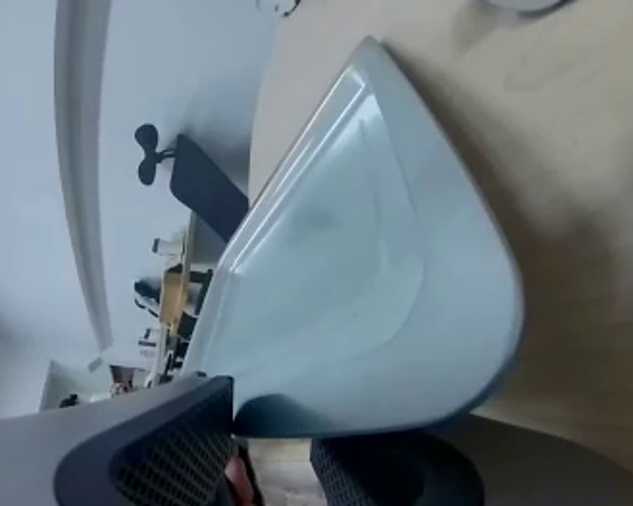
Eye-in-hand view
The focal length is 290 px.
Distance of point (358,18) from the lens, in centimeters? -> Estimated at 20.3 centimeters.
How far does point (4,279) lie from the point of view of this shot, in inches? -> Estimated at 64.2 inches.
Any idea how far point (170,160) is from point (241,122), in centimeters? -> 43.4 centimeters or so.
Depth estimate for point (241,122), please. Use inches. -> Depth: 50.1 inches.
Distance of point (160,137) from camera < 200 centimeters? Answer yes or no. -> yes
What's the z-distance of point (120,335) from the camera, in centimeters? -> Estimated at 297.5 centimeters.
